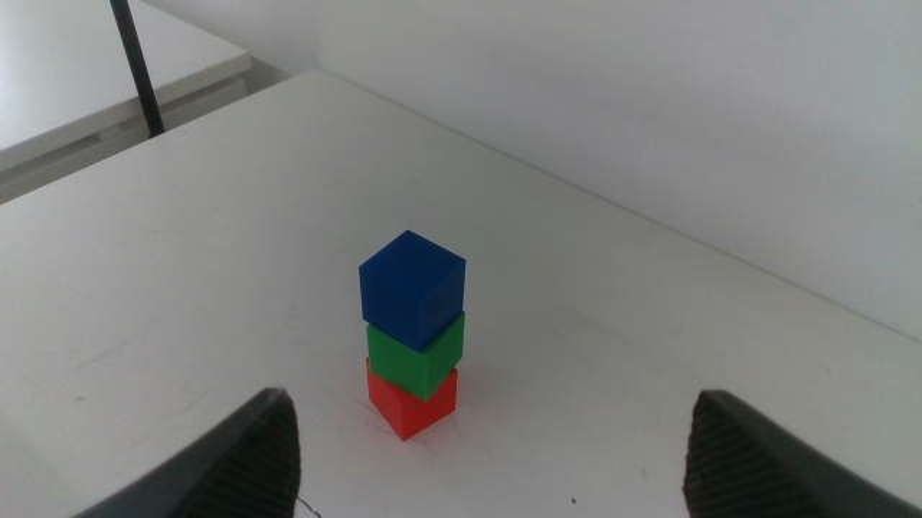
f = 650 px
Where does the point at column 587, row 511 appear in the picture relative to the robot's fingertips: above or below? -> below
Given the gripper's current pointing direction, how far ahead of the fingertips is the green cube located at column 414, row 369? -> 11.5 in
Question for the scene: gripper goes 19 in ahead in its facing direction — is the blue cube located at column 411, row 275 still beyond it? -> no
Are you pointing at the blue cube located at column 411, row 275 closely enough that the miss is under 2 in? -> no
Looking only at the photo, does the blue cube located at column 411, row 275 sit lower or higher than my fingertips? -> higher
